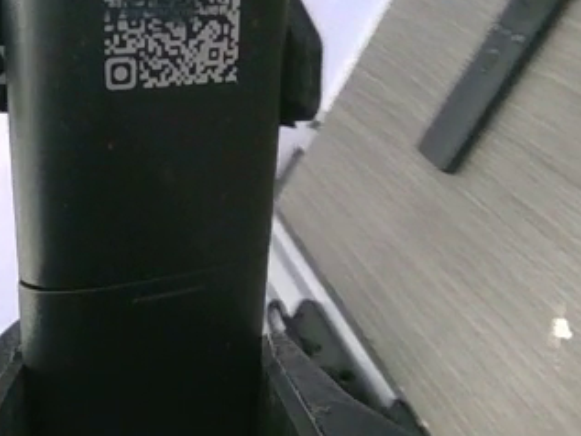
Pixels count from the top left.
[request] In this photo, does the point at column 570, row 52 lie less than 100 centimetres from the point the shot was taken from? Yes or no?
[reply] yes
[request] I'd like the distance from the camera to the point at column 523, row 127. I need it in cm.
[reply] I'd say 49.5 centimetres.
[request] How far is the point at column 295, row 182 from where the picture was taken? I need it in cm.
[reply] The point at column 295, row 182 sits about 69.8 centimetres away.
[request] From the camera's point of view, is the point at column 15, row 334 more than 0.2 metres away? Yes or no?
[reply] no
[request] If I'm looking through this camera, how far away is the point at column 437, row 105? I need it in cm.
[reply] Somewhere near 57.0 centimetres.
